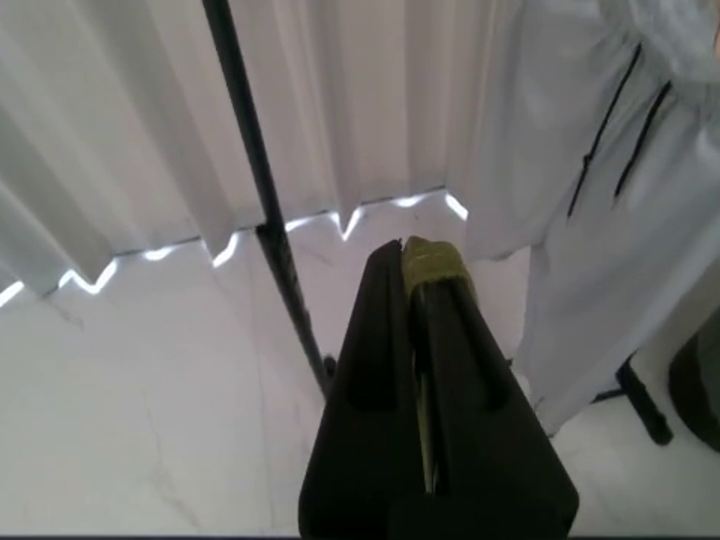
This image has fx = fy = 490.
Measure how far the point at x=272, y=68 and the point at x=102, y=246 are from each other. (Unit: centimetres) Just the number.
80.8

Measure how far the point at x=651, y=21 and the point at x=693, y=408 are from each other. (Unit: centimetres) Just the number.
94.3

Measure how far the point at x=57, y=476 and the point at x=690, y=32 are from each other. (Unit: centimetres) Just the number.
148.1

